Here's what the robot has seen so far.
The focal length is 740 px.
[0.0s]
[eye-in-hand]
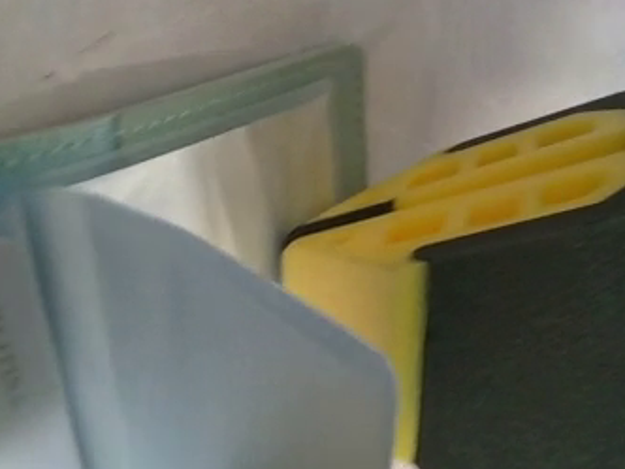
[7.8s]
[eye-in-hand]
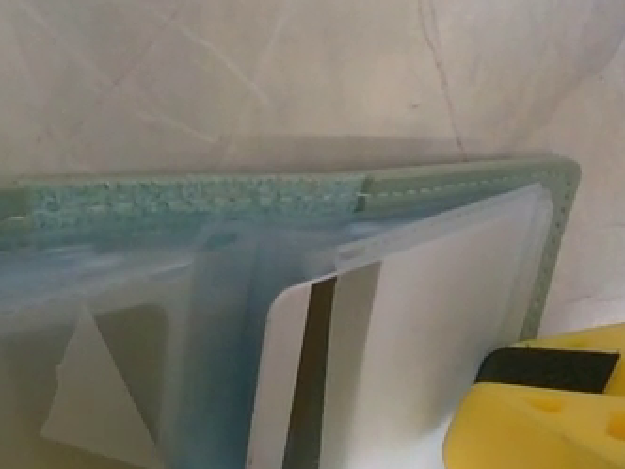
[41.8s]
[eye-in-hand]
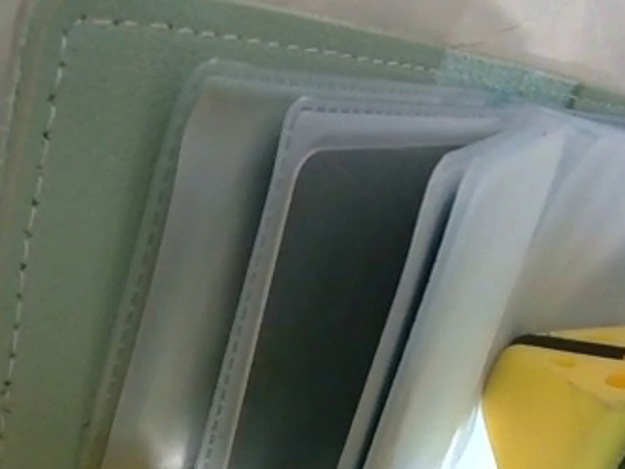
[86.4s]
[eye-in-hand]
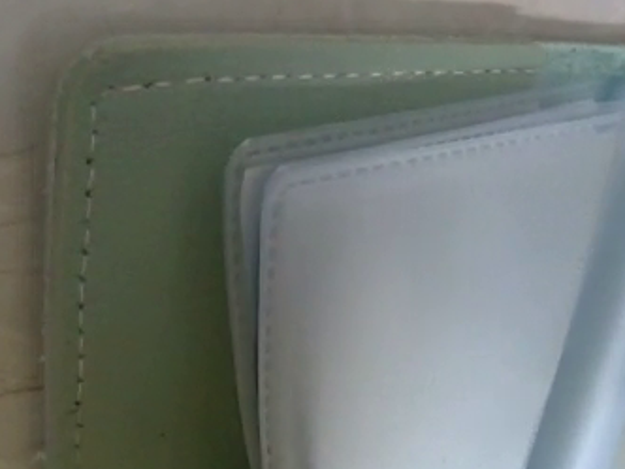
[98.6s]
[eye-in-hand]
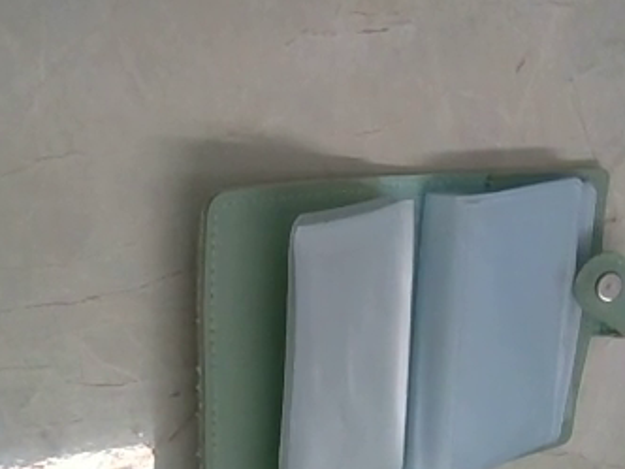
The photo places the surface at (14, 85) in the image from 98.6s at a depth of 15.7 centimetres.
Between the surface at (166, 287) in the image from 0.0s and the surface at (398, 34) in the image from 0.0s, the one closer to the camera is the surface at (166, 287) in the image from 0.0s.
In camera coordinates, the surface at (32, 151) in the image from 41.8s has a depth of 7.1 centimetres.
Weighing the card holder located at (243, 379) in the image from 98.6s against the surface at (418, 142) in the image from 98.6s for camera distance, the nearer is the card holder located at (243, 379) in the image from 98.6s.
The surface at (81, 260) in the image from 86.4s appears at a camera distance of 7.0 centimetres.
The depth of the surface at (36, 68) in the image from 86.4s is 6.1 centimetres.
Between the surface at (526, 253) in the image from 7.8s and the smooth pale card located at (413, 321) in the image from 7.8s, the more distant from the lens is the surface at (526, 253) in the image from 7.8s.
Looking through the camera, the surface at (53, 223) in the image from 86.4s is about 6.7 centimetres away.
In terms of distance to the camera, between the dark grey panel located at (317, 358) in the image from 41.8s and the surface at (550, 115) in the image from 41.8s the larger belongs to the surface at (550, 115) in the image from 41.8s.
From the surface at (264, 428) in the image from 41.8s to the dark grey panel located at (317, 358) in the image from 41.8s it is 1.2 centimetres.
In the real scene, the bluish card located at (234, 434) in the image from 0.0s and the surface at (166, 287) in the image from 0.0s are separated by 1.9 centimetres, point to point.
